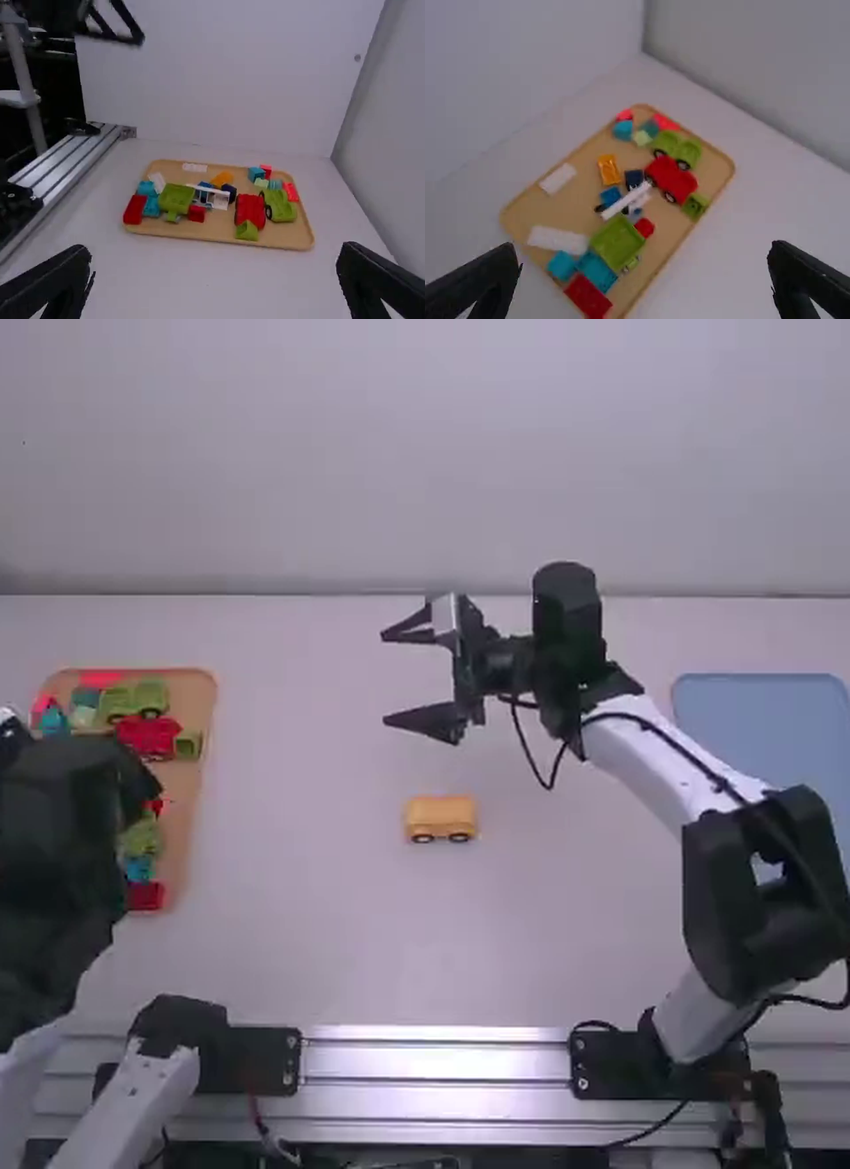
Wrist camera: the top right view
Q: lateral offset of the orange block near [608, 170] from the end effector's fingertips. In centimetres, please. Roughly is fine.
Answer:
6 cm to the left
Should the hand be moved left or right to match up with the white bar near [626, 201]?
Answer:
left
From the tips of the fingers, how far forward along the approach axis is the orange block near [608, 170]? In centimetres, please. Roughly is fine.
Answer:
35 cm
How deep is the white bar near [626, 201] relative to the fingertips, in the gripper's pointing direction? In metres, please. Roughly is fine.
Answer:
0.28 m
